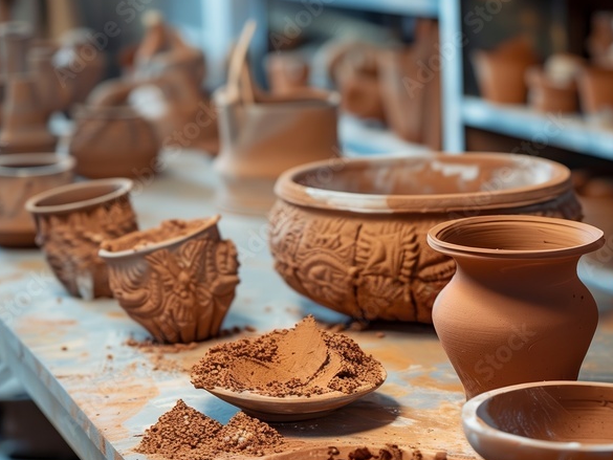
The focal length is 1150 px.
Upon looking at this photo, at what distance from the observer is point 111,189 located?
2762 mm

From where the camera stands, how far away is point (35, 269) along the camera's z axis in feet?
9.22

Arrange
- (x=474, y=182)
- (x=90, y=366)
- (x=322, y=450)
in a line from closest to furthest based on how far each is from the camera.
(x=322, y=450) → (x=90, y=366) → (x=474, y=182)

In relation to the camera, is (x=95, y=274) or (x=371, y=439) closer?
(x=371, y=439)

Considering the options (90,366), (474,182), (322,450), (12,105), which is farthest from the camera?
(12,105)

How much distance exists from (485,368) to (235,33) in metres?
4.94

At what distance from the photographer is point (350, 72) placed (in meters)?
5.03

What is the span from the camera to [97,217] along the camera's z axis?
256cm

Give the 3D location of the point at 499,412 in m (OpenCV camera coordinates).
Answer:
(0.25, 0.24, 1.48)

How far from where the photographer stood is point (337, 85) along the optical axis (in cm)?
522

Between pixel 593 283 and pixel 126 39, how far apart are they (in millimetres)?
6189

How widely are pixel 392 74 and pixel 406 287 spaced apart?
2.59m

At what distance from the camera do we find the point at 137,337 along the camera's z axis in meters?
2.26

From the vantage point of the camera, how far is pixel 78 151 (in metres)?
3.48

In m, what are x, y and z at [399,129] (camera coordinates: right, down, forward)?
(0.39, -0.42, 4.77)

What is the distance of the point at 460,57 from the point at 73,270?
2.17 m

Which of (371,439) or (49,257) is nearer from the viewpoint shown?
(371,439)

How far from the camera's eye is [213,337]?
2228 millimetres

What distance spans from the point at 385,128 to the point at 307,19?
1706mm

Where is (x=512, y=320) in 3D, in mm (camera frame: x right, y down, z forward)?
(302, 132, 1672)

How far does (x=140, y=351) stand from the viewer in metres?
2.18

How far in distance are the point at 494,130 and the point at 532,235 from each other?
250cm

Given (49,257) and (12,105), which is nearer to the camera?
(49,257)
